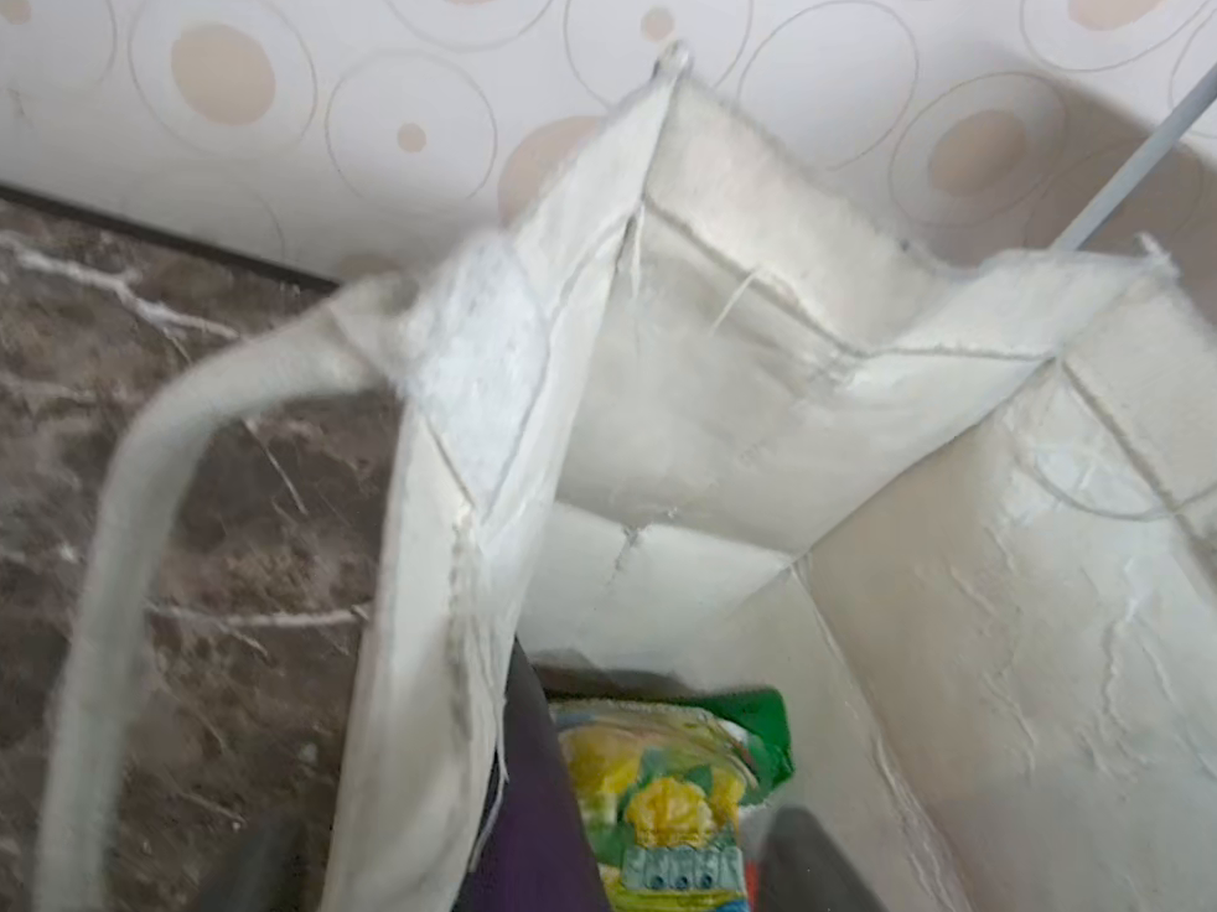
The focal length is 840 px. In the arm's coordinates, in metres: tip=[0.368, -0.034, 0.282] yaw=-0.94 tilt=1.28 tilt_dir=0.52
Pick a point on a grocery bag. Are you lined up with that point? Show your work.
Grocery bag: at (957, 545)
Spot straight below the gripper: below the image
Error right in the image ≈ 0.163 m
Error up in the image ≈ 0.118 m
Image right, in the arm's axes = (cos(yaw), sin(yaw)) = (cos(-0.94), sin(-0.94)) = (0.590, -0.808)
Image up, in the arm's axes = (-sin(yaw), cos(yaw)) = (0.808, 0.590)
Move = error right × image right + error up × image up = 0.163 × (0.590, -0.808) + 0.118 × (0.808, 0.590) = (0.192, -0.062) m
Goal = tip + move = (0.368, -0.034) + (0.192, -0.062) = (0.560, -0.096) m
Length of the move = √(0.192² + (-0.062)²) = 0.202 m
Lined up (within 0.02 m)? 0.202 ≥ 0.02, so no
